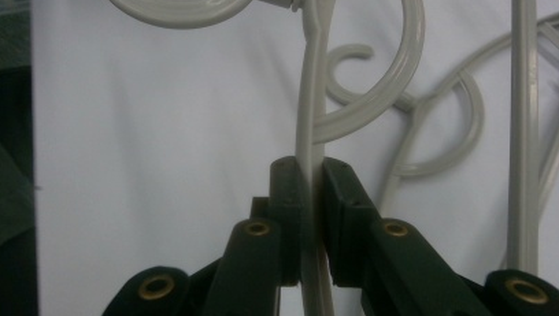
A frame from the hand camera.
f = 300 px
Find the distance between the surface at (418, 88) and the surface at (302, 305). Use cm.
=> 19.4 cm.
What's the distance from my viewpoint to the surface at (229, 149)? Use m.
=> 0.214 m.
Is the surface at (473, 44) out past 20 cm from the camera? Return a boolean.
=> True
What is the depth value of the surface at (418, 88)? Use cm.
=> 24.9 cm.
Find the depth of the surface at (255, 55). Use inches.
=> 9.8 in.
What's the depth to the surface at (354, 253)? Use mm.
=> 71 mm.
